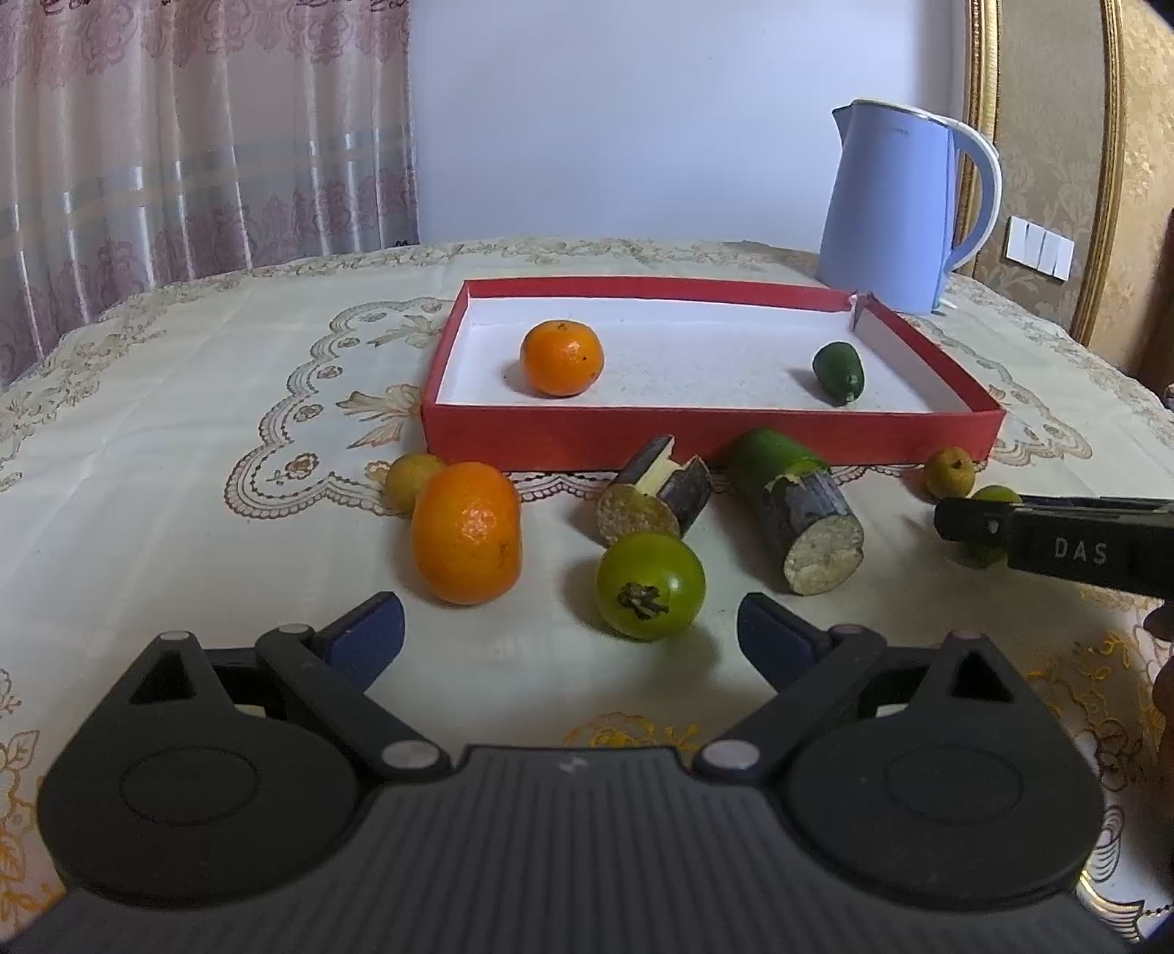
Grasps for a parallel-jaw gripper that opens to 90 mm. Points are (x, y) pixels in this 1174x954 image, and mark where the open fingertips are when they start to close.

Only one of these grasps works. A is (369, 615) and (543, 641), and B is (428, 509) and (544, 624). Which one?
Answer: B

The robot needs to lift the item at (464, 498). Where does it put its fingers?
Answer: [[388, 573], [556, 552]]

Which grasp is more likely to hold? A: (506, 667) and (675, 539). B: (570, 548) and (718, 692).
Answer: B

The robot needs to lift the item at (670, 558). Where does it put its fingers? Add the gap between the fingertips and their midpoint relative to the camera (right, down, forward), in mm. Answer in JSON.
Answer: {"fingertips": [[539, 597], [751, 616]], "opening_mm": 68, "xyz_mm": [23, 45, 167]}

